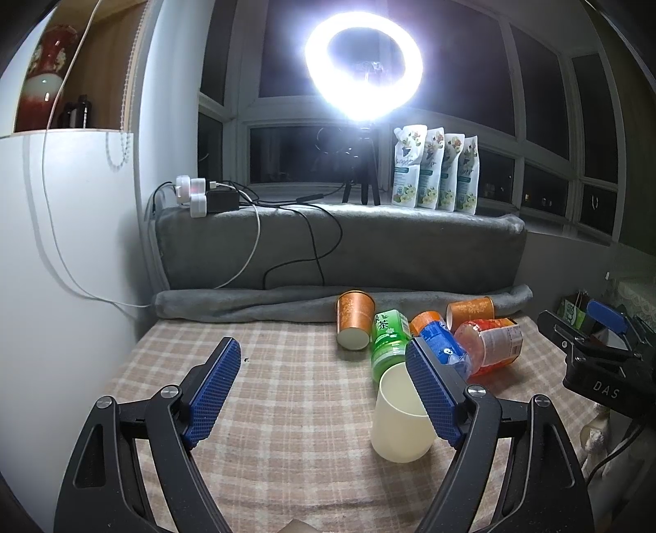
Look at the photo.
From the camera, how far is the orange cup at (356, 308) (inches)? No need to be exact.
about 16in

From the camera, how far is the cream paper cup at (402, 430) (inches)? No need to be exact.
about 7in

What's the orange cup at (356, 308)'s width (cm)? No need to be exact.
about 6cm

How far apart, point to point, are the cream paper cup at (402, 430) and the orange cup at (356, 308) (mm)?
about 239mm

